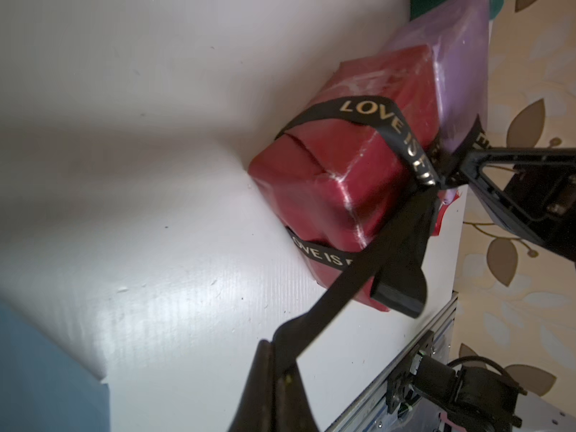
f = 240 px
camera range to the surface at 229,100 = 153 mm
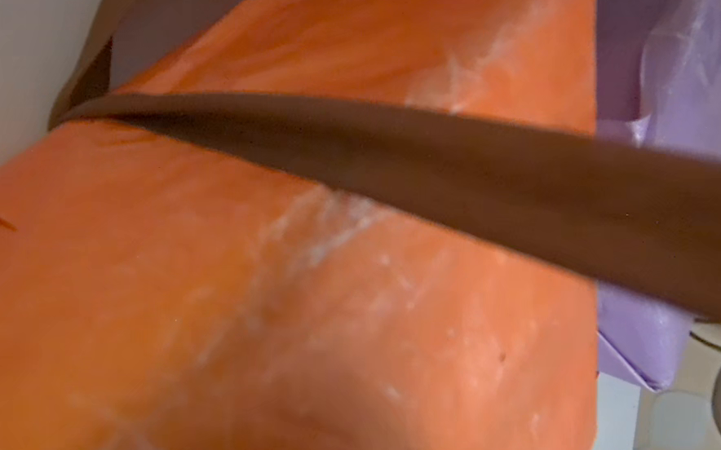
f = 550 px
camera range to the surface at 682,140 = 218 mm
